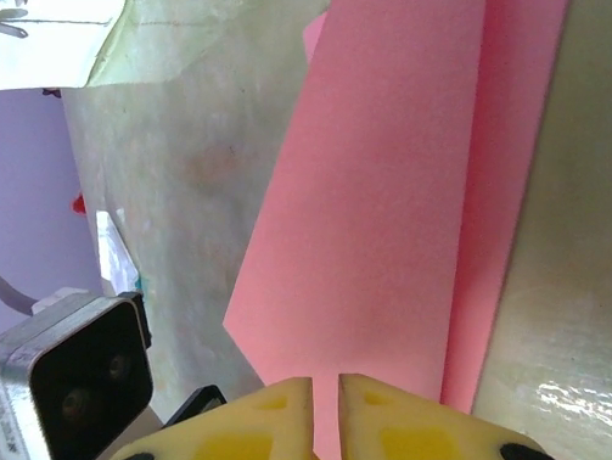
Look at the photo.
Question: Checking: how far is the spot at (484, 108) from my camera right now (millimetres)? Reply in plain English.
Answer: Relative to the camera, the spot at (484, 108) sits at a depth of 99mm.

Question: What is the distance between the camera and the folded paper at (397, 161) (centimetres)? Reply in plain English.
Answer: The folded paper at (397, 161) has a depth from the camera of 11.5cm.

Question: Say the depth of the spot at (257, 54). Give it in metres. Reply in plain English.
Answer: The spot at (257, 54) sits 0.175m from the camera.

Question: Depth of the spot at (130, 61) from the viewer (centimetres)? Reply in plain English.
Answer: The spot at (130, 61) sits 31.5cm from the camera.

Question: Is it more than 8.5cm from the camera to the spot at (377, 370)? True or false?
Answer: true

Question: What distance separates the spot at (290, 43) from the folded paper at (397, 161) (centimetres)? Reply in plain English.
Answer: Measured in 3D, the distance from the spot at (290, 43) to the folded paper at (397, 161) is 6.8cm.

